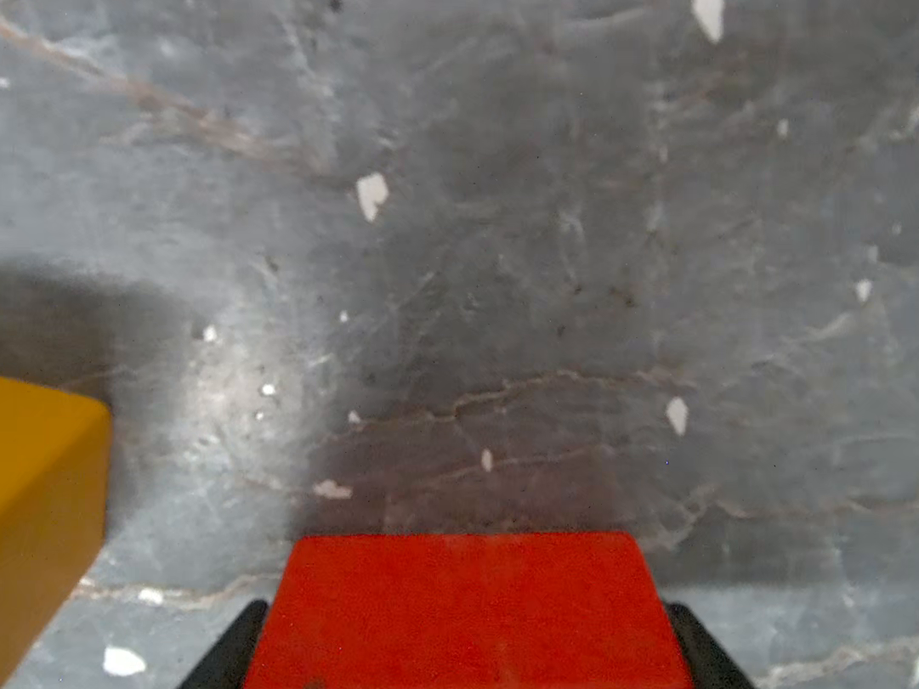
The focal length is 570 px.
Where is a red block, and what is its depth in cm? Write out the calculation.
Position in the image: (469, 674)
Edges: (248, 672), (688, 672)
Size in the image = 688 - 248 = 440 px
Real size: about 5.8 cm
Depth = focal length * real size / size in the image = 570 * 5.8 / 440 = 7.5 cm
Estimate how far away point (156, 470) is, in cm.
9.5
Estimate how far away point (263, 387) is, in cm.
9.1
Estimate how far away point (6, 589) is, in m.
0.072
